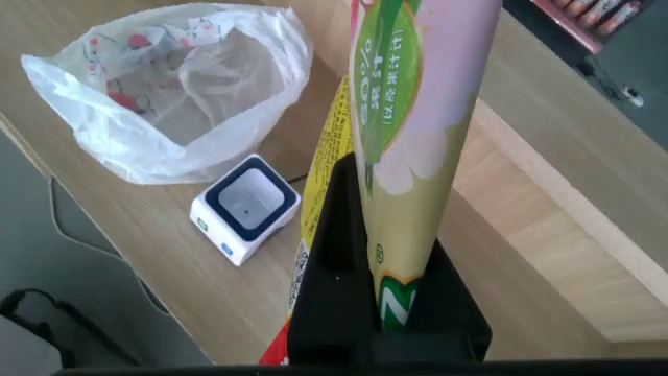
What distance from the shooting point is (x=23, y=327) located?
0.81 m

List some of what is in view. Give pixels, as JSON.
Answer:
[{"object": "white scanner", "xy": [245, 207]}, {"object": "open white shopping bag", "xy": [171, 85]}]

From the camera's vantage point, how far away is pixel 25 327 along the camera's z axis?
814mm

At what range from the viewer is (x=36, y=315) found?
89.1 cm

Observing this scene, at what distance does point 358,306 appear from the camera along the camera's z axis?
0.231ft

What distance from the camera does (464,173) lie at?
0.61 m

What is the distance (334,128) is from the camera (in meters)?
0.13

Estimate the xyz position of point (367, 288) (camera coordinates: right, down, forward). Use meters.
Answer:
(0.008, 0.022, 0.074)

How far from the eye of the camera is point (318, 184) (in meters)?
0.13

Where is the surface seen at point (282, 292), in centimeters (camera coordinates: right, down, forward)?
(-6.5, 14.3, 45.2)

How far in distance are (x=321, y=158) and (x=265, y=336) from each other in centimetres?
35.8

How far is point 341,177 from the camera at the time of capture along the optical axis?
10.3cm
